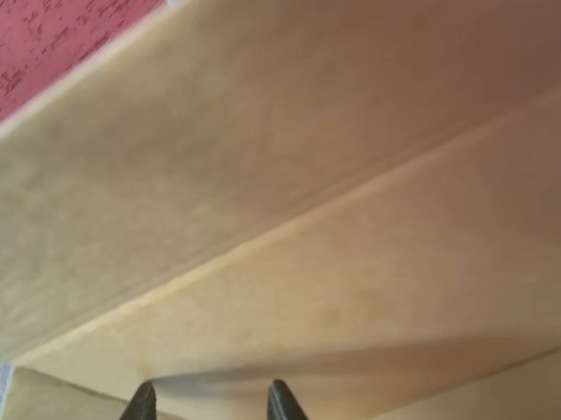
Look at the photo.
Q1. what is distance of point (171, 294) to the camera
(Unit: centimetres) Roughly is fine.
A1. 7

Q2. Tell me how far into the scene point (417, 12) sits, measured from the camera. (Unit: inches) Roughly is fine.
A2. 2

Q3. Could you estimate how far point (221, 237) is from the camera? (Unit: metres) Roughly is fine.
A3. 0.06

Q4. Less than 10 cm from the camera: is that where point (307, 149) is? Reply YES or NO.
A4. YES

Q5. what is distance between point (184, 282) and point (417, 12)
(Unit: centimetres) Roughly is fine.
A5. 6

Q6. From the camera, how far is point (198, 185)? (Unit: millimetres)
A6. 49

